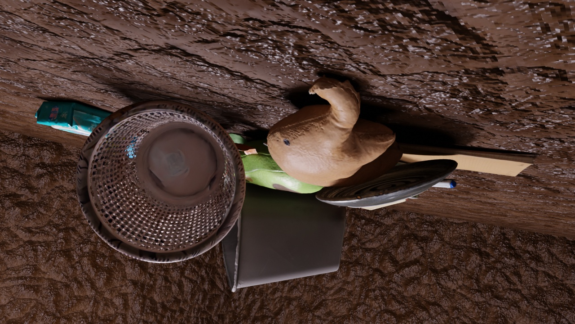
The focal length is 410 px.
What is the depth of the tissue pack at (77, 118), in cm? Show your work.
Edges: (39, 107), (100, 123)
Physical size: about 12.0 cm
Size in pixels = sqrt((100 - 39)^2 + (123 - 107)^2) = 63 px
Depth = focal length * physical size / size in pixels = 410 * 12.0 / 63 = 78.1 cm
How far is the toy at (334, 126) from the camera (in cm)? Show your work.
Edges: (313, 82), (390, 169)
Physical size: about 12.4 cm
Size in pixels = sqrt((390 - 313)^2 + (169 - 82)^2) = 116 px
Depth = focal length * physical size / size in pixels = 410 * 12.4 / 116 = 43.8 cm
